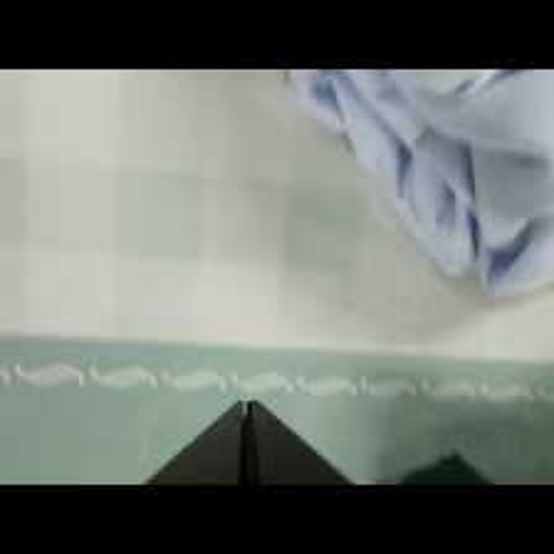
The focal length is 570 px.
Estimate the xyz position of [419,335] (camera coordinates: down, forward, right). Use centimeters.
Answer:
(1.5, 32.1, 10.1)

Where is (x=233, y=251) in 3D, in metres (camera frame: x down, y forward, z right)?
(-0.029, 0.291, -0.003)

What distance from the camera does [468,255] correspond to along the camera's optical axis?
11.86 inches

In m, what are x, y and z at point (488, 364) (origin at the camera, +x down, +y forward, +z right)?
(0.034, 0.334, 0.146)

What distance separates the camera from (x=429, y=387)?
331mm

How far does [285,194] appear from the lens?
0.289 metres

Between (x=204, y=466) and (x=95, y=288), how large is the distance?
16.6cm

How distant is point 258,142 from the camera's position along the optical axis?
27.7 centimetres

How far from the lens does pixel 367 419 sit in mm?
328

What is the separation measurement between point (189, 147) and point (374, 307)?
0.432 feet

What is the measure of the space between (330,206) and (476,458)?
0.182 m

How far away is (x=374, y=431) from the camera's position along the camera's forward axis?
331 mm

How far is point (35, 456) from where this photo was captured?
0.304m

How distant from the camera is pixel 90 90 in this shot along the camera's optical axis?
25.6 cm

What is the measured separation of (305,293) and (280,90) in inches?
4.06

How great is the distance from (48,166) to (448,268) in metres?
0.213

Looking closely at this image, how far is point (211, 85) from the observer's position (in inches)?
10.38

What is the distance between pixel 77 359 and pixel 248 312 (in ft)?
0.301
